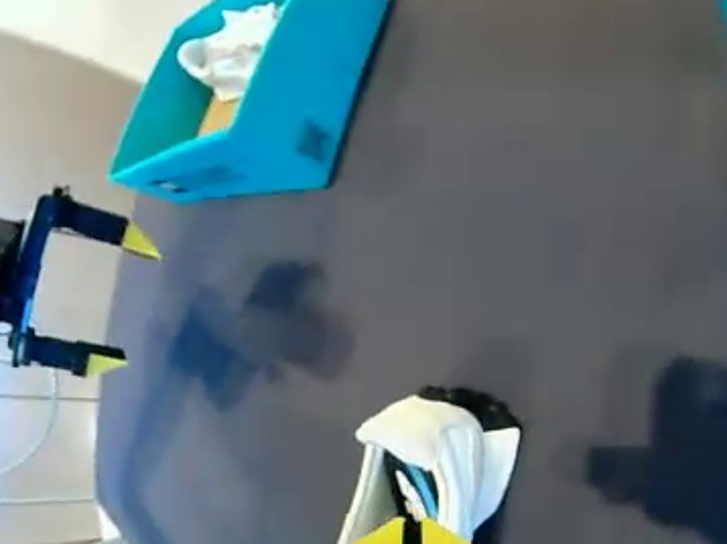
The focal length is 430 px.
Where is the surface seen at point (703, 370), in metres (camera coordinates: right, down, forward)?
(0.234, 0.056, 0.222)

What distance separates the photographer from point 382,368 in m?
0.374

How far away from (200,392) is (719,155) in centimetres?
63.3

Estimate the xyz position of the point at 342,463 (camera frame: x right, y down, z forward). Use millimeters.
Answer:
(-23, 179, 374)

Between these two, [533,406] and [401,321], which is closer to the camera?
[533,406]

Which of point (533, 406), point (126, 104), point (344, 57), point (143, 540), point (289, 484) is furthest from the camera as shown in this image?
point (126, 104)

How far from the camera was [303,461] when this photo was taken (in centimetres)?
40.2

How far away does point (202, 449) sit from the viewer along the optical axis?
50.9 cm

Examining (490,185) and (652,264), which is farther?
(490,185)

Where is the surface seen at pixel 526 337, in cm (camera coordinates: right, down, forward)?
(12.4, 4.8, 30.6)

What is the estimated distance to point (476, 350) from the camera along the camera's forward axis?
12.88 inches

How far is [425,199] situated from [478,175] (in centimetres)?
5.4

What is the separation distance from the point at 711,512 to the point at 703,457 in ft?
0.140

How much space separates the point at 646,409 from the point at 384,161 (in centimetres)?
33.2

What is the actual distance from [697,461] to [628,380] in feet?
0.265

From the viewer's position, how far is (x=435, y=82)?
1.389 ft

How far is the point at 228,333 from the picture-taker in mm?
518

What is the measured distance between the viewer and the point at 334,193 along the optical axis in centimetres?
46.3

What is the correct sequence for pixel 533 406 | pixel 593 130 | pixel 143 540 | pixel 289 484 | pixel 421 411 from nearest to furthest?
pixel 421 411
pixel 533 406
pixel 593 130
pixel 289 484
pixel 143 540

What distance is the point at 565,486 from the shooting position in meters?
0.257

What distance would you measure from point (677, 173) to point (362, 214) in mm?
293

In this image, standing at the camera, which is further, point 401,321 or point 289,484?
point 289,484

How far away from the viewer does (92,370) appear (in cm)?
28.6
